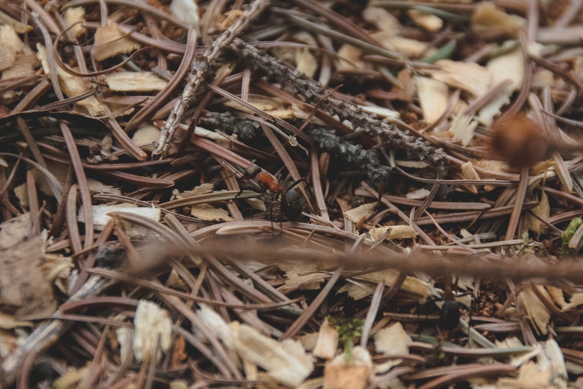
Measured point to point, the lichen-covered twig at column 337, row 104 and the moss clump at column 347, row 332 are 2.8 centimetres apart.
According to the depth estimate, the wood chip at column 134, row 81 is 8.1 centimetres from the camera.
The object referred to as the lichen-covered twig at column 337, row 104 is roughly 3.0 centimetres long.
